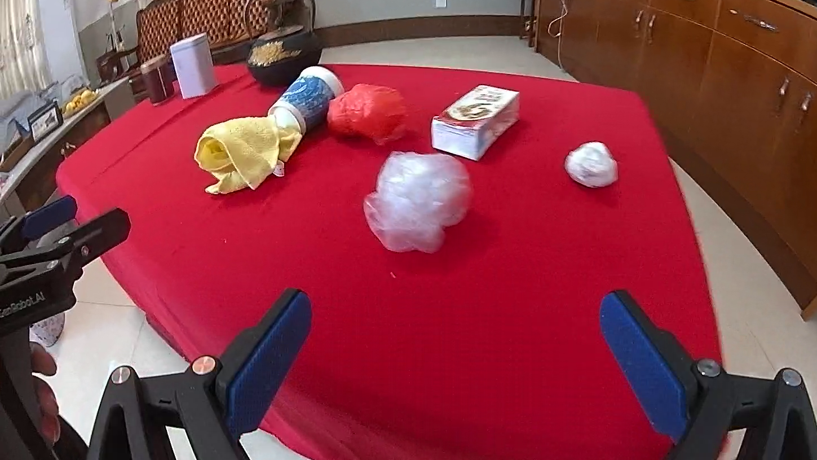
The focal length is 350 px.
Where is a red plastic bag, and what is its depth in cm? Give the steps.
Location: (367, 112)
Endpoints: (364, 138), (375, 85)
Apparent size = √((375 - 364)² + (138 - 85)²) = 54 px
Actual size ≈ 5.5 cm
Distance = focal length · actual size / apparent size = 350 · 5.5 / 54 = 35.6 cm
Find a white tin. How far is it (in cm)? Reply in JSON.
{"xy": [193, 73], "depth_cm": 53.8}
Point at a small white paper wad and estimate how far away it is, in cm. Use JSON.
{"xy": [591, 163], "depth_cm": 28.4}
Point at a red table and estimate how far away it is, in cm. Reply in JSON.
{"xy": [507, 310], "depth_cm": 20.2}
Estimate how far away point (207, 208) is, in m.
0.284
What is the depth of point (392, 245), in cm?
23.1
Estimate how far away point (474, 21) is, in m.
2.592
